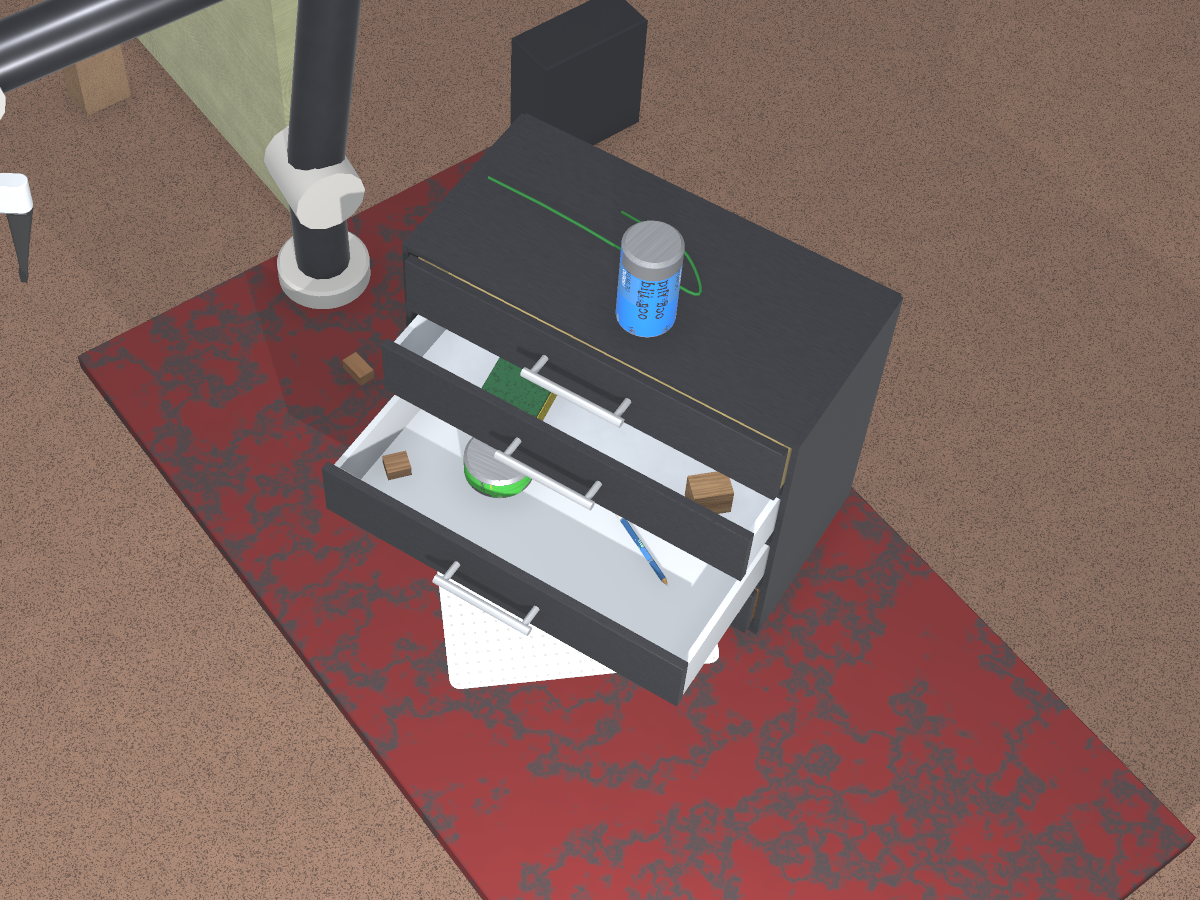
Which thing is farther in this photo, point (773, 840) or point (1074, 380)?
point (1074, 380)

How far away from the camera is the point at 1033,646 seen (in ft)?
11.24

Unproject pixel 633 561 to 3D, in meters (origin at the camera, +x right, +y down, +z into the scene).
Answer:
(0.039, 0.131, 2.255)

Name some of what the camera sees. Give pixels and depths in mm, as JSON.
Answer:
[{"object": "can", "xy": [649, 278], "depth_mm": 2000}]

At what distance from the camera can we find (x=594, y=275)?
2132 mm

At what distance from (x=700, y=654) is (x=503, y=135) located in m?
0.64

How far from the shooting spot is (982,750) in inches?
88.77

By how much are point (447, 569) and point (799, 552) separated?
1.409ft

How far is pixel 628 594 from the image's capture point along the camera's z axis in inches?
87.74

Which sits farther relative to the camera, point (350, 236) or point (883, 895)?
point (350, 236)

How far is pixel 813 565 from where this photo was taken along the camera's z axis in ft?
7.84

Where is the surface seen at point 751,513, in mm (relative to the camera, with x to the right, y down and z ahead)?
(172, 72, 2186)

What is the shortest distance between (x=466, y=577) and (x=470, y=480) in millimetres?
139

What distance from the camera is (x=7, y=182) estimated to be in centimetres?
218.4

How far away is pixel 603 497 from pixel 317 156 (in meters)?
0.59

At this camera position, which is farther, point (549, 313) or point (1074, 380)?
point (1074, 380)

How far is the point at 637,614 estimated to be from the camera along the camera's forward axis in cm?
221.4

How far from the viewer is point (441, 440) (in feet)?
7.68
